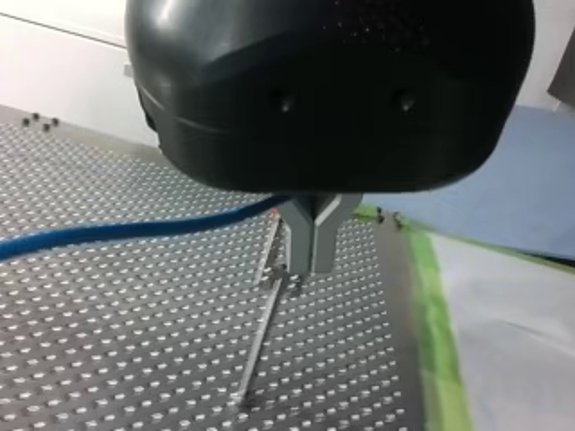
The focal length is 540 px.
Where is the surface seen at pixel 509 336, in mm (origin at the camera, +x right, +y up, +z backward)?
(250, -137, -623)

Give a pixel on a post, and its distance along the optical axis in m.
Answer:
(257,343), 0.394 m

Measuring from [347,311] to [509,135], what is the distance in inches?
28.11

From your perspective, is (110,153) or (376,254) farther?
(110,153)

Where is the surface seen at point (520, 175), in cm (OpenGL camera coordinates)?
(42.1, 7.3, -100.9)

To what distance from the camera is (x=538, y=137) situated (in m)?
1.117

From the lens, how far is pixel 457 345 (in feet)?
1.875

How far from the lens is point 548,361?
0.603 meters

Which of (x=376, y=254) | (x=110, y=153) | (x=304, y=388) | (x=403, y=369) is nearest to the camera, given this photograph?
(x=304, y=388)

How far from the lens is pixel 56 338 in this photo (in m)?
0.422

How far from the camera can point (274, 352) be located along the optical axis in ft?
1.570

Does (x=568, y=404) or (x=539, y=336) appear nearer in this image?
(x=568, y=404)

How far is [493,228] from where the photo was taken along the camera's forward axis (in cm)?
89.0

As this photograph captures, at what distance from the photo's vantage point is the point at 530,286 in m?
0.760

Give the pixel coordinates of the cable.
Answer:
[65, 243]

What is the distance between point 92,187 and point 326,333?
0.338 metres

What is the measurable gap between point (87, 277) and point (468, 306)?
0.432m

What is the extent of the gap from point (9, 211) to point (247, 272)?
0.255 m

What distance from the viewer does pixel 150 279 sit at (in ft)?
1.721
